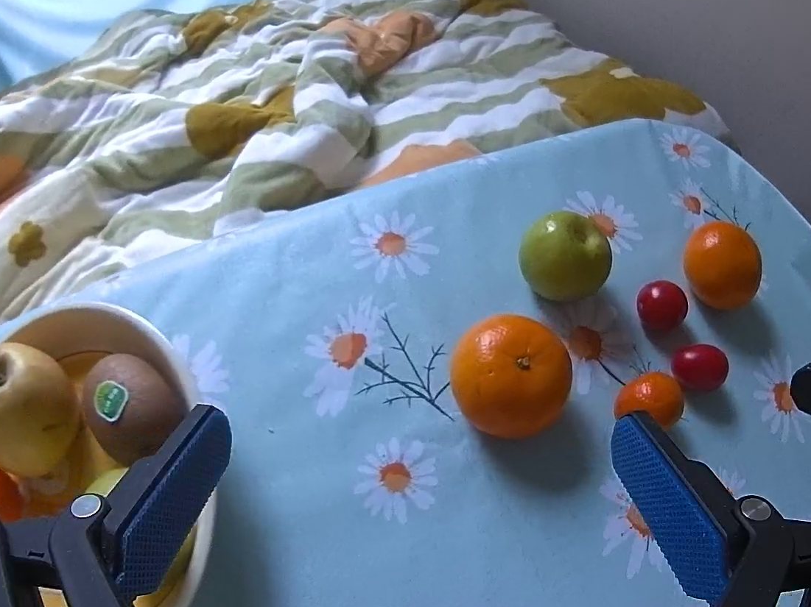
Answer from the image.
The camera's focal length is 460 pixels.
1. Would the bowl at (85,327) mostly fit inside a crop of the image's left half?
Yes
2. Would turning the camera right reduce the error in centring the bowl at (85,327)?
No
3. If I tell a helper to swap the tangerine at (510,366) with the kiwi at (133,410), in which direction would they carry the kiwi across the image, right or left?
Right
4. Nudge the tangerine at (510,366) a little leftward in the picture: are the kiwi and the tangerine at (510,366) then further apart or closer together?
Closer together
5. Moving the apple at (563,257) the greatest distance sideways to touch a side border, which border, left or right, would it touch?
Left
